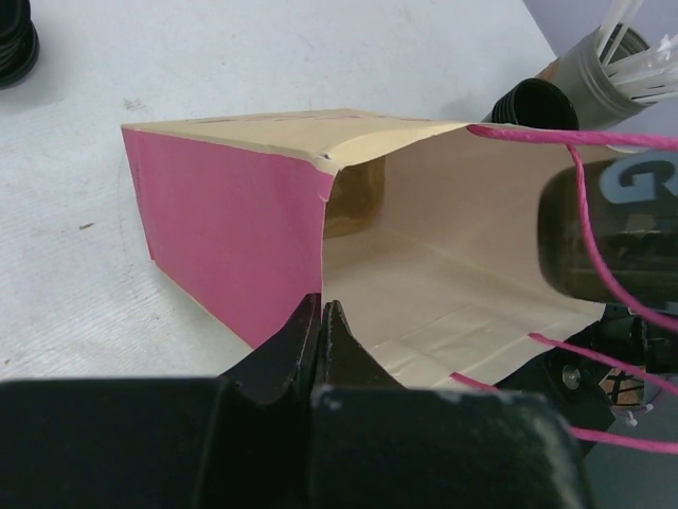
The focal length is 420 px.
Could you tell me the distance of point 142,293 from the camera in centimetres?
37.0

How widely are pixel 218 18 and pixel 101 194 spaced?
0.781ft

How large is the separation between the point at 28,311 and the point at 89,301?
44 mm

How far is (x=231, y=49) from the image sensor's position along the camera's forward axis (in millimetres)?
454

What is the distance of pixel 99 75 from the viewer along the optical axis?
0.396 m

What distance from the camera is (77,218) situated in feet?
1.193

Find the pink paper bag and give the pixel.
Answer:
(222, 207)

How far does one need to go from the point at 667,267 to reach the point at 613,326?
0.410m

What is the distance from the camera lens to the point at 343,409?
1.25 inches

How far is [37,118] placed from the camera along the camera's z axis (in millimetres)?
369

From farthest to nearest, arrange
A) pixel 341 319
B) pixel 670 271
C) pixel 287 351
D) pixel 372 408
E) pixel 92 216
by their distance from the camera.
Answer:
pixel 92 216, pixel 670 271, pixel 341 319, pixel 287 351, pixel 372 408

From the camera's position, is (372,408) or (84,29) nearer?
(372,408)

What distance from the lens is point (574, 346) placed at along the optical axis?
0.530 m

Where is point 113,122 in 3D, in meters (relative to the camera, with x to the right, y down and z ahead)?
(-0.212, -0.130, 0.393)

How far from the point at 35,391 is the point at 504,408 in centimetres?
3.7

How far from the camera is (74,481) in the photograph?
1.13 inches

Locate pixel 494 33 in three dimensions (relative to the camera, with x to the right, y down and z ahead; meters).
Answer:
(0.236, -0.339, 0.619)

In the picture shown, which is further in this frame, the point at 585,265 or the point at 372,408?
the point at 585,265
